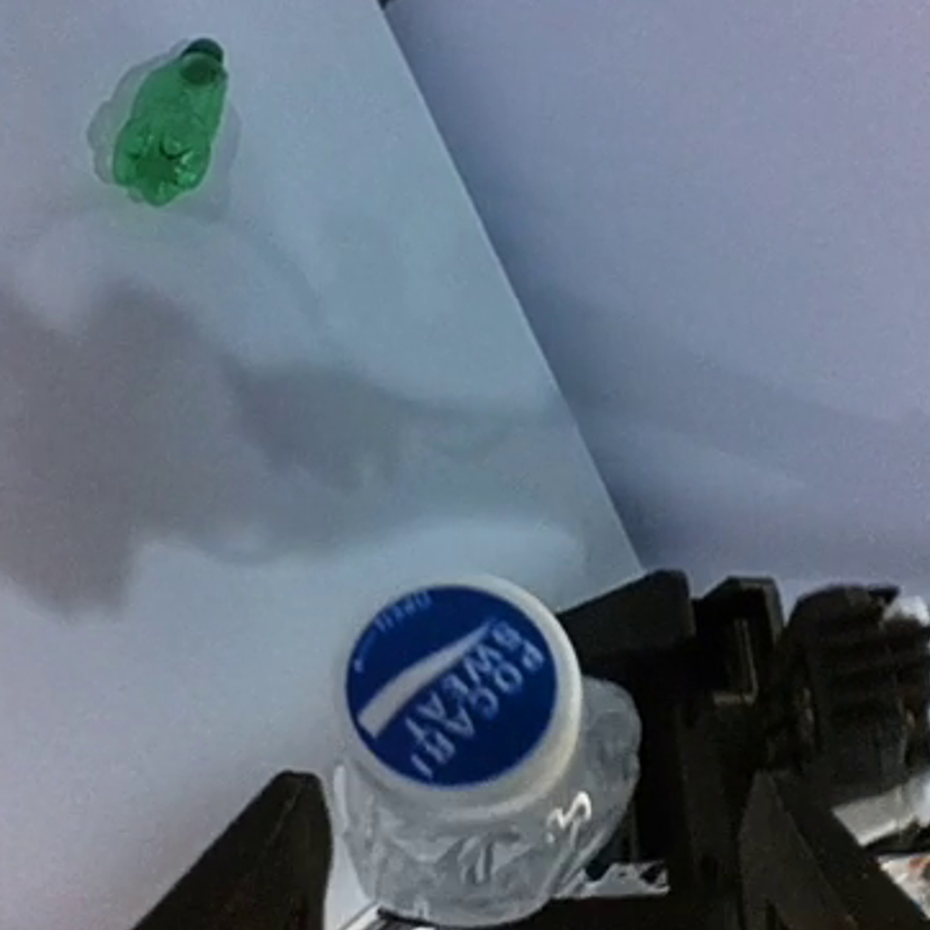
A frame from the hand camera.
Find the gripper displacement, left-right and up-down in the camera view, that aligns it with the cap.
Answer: left by 8 mm / up by 18 mm
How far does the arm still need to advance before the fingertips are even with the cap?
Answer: 7 mm
